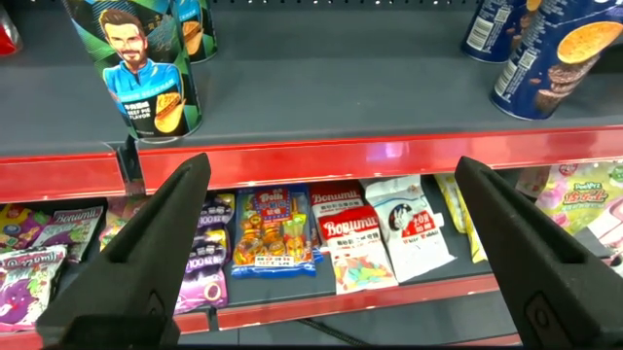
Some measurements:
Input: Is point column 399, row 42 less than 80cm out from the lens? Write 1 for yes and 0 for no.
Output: 1
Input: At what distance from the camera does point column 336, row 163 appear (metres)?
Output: Estimated at 0.302m.
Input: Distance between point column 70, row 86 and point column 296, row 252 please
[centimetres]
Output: approx 44.2cm
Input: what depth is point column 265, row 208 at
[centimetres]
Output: I'd estimate 68.2cm.
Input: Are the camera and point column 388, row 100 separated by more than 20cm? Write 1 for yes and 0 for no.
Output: 1
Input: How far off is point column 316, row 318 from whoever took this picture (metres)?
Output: It's about 0.954m away.
